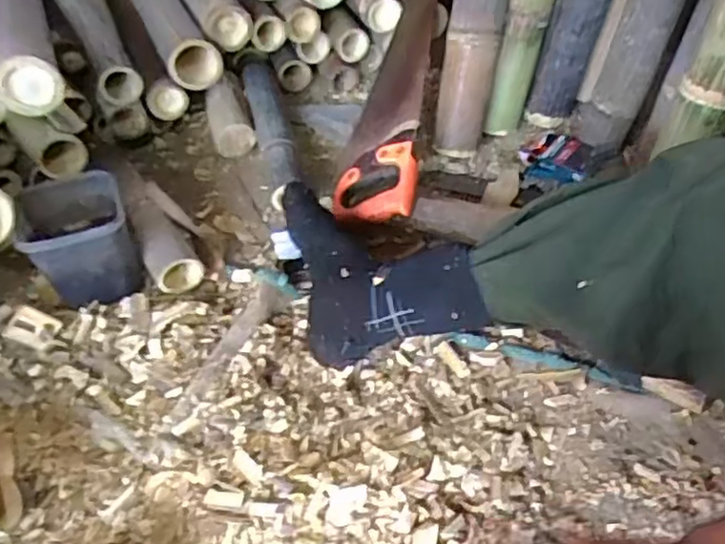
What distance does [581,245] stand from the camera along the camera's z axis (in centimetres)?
56.6

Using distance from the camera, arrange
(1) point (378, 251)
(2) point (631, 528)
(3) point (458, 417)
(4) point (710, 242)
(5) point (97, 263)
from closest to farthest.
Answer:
(4) point (710, 242) < (2) point (631, 528) < (3) point (458, 417) < (5) point (97, 263) < (1) point (378, 251)

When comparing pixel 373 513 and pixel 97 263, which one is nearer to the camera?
pixel 373 513

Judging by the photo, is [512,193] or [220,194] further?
[220,194]

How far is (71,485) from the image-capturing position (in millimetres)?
665

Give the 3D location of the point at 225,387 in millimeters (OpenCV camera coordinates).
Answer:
(-144, 122, 722)

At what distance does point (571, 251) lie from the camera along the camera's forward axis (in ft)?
1.87

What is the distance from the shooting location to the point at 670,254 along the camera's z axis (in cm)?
53.4

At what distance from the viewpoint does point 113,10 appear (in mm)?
1155

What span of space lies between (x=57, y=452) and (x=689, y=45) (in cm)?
80.2

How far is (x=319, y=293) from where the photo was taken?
2.419ft

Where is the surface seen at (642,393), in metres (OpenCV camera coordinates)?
(0.291, 0.126, 0.671)

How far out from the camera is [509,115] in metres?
0.95

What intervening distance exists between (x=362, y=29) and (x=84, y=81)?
0.43 meters

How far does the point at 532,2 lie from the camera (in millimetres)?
861

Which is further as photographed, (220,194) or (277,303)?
(220,194)

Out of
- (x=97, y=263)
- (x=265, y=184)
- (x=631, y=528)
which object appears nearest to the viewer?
(x=631, y=528)

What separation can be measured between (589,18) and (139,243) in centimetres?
63.9

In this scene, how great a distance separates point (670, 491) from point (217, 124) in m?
0.74

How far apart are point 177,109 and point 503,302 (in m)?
0.61

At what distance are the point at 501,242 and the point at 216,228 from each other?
1.407 feet

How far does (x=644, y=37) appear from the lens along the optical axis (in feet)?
2.63

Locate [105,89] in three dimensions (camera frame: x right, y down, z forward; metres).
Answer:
(-0.335, -0.240, 0.918)
